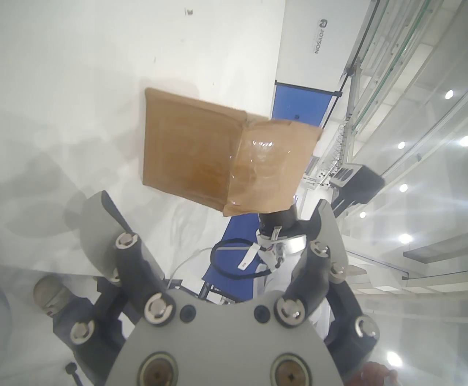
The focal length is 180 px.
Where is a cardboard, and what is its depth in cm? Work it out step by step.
Position in the image: (231, 161)
Endpoints: (211, 207), (233, 109)
Span in the image = √((233 − 211)² + (207 − 109)²) = 100 px
Actual span ≈ 6.7 cm
Distance from the camera = focal length × actual span / span in the image = 180 × 6.7 / 100 = 12.1 cm
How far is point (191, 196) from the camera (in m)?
0.134
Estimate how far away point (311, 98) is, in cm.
294.9
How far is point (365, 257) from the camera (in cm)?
539.7
